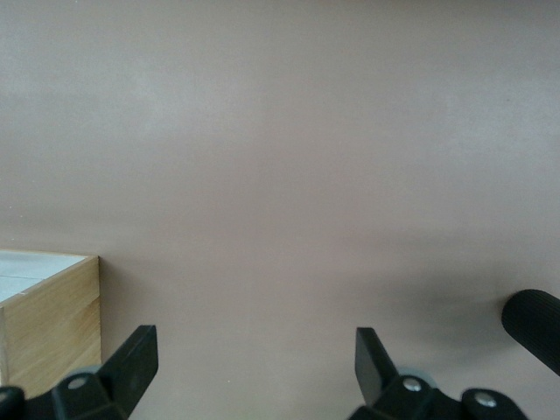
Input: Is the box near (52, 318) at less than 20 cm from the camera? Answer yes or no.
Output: No
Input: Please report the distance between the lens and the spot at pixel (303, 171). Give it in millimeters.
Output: 547
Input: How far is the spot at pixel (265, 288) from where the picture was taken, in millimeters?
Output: 584
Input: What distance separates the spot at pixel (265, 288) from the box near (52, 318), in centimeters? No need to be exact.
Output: 32
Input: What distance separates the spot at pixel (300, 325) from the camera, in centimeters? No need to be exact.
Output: 60
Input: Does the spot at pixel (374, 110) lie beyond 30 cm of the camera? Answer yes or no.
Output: Yes
